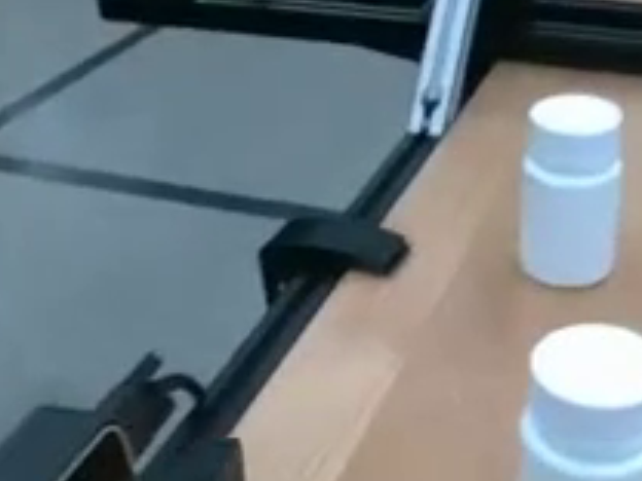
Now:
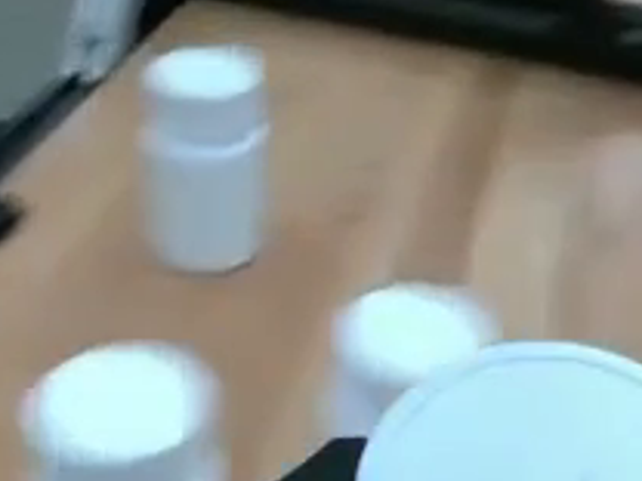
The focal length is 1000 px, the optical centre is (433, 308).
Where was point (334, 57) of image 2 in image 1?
[637, 102]
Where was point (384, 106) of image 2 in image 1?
out of view
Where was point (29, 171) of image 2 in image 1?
[401, 212]
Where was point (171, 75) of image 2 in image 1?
[549, 116]
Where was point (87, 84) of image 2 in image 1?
[432, 139]
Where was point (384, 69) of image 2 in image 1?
out of view
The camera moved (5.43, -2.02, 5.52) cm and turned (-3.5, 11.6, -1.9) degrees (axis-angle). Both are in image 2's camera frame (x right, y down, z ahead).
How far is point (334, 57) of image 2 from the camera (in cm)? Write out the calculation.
In image 1: (637, 102)
Lens distortion: small
With the camera's turn undone = (637, 102) rotated by (3.5, -11.6, 1.9) degrees = (441, 46)
Disparity in x = 441 − 334 = 107 px
Pixels from centre = 441 − 433 = 8 px
Depth = (focal length × move right − pixels from centre × move ahead) ÷ disparity = (1000 × 5.43 − 8 × 5.52) ÷ 107 = (5430 − 44.16) ÷ 107 = 5385.84 ÷ 107 = 50.3 cm
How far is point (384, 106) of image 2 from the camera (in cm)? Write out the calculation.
In image 1: out of view, so can't triangulate
Depth by eye ≈ 46.5 cm
